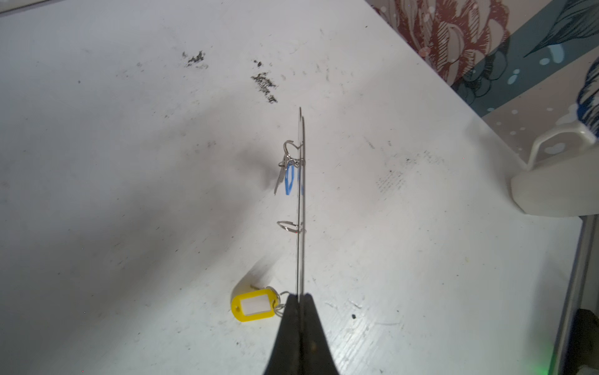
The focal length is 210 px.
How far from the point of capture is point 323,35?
0.342 metres

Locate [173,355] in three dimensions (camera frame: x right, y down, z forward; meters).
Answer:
(-0.104, 0.136, 0.177)

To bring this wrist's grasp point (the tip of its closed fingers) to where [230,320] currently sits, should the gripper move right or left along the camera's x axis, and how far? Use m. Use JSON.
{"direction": "left", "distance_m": 0.061}

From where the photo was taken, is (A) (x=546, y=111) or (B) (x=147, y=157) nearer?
(B) (x=147, y=157)

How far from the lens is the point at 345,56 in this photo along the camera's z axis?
1.113ft

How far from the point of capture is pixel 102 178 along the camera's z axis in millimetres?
205

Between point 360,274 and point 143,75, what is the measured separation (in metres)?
0.330

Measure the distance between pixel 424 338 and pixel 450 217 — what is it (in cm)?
14.8

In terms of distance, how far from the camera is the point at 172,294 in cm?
19.0

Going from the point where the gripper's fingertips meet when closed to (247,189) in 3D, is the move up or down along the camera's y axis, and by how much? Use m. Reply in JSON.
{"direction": "up", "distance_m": 0.044}

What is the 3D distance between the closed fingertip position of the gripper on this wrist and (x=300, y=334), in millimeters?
25

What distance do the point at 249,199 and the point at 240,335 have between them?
0.120 meters

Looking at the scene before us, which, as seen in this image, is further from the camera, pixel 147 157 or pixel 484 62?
pixel 484 62

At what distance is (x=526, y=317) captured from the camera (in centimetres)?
27.1

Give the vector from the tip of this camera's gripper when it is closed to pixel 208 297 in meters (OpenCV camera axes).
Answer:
(-0.082, 0.048, 0.102)

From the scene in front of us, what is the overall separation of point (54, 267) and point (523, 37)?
2.096ft

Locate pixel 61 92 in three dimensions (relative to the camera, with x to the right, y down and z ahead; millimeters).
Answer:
(-248, -89, 221)

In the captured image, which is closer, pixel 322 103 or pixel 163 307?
pixel 163 307

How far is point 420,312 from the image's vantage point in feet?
0.786

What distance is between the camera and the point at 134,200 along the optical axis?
0.675 ft

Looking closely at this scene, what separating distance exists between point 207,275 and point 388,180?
0.240 metres

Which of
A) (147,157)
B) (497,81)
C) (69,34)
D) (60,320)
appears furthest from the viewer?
(497,81)

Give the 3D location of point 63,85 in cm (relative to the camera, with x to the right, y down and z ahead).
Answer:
(-24.9, -9.6, 22.3)

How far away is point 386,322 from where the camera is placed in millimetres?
227

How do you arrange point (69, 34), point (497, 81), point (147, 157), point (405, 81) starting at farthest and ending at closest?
point (497, 81), point (405, 81), point (69, 34), point (147, 157)

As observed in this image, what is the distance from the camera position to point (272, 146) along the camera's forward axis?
25.9 cm

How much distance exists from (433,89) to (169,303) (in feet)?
1.532
